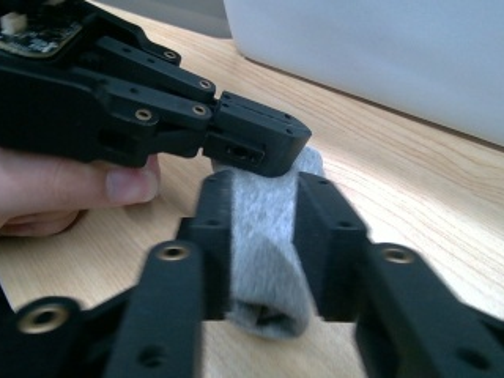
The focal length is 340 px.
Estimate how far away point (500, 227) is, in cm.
14.2
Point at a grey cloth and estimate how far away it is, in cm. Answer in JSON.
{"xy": [271, 298], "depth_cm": 9.4}
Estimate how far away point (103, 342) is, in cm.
6.1
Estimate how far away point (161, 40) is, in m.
0.297
